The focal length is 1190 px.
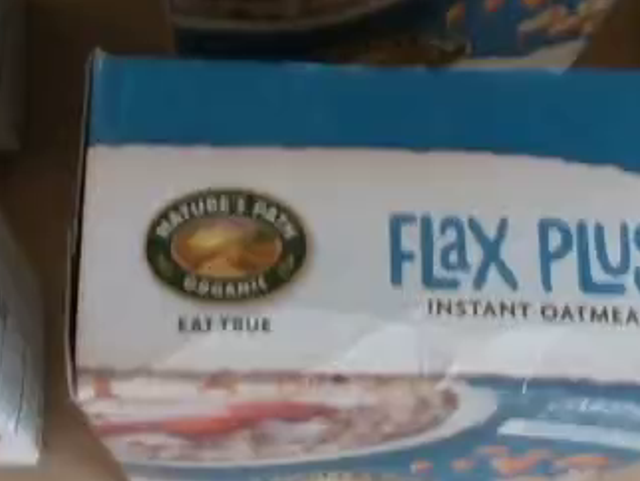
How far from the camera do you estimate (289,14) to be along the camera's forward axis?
318 millimetres

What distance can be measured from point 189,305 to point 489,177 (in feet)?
0.194

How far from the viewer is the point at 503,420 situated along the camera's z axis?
9.67 inches

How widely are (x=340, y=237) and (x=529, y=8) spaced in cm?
14.7

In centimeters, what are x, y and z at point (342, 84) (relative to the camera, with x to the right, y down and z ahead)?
(0.4, -2.9, 22.5)

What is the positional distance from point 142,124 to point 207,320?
40 mm

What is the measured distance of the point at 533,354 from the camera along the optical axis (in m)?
0.212

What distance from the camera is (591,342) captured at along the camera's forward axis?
214mm

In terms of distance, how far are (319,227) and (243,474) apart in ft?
0.376

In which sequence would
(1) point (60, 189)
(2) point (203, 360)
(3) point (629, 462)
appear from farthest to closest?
1. (1) point (60, 189)
2. (3) point (629, 462)
3. (2) point (203, 360)

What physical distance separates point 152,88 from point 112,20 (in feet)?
0.736

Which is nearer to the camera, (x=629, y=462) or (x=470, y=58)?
(x=629, y=462)

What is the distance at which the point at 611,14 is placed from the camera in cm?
46.1

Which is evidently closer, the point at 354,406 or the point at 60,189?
the point at 354,406

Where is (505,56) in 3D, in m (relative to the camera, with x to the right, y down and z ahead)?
(0.055, -0.055, 0.367)

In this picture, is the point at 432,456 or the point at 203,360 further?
the point at 432,456

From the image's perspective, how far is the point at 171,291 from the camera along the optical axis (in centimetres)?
21.1

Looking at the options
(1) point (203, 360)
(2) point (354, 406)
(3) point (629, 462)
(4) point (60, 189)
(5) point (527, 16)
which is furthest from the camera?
(4) point (60, 189)

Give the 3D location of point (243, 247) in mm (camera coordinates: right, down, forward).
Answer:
(-14, 1, 214)

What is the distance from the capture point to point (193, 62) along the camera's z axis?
22.5 centimetres

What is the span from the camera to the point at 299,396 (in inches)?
8.68

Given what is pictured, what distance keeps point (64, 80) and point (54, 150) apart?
26 mm

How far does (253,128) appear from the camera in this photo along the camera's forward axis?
0.724ft
